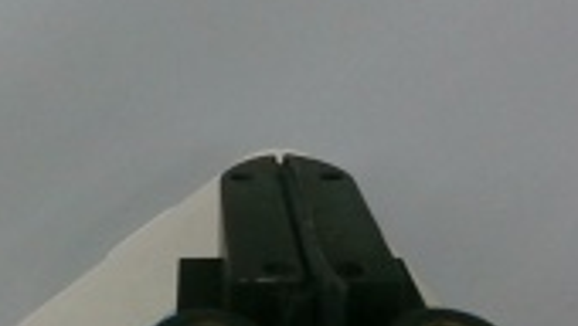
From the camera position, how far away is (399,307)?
0.268 feet

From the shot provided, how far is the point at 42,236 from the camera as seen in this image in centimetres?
16.3

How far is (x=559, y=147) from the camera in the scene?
0.158 metres

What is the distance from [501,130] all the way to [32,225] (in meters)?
0.105

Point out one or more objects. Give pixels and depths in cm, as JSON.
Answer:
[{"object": "power strip", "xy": [83, 320], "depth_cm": 12.5}]

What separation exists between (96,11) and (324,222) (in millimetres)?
111

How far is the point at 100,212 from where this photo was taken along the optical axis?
0.536ft

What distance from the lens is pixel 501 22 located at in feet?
0.554

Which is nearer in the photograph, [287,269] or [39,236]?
[287,269]

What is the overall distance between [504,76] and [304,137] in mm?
45

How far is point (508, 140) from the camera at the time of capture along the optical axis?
16.0cm

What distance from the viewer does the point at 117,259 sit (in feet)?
0.422

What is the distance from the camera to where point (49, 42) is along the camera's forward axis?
0.588 ft

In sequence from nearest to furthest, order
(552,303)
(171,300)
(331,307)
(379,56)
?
(331,307) < (171,300) < (552,303) < (379,56)

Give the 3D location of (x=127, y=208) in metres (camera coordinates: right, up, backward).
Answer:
(-0.036, -0.010, -0.163)

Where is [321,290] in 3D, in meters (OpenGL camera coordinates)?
(0.003, -0.014, -0.080)

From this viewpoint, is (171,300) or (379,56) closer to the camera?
(171,300)

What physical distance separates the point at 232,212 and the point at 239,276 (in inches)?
0.66
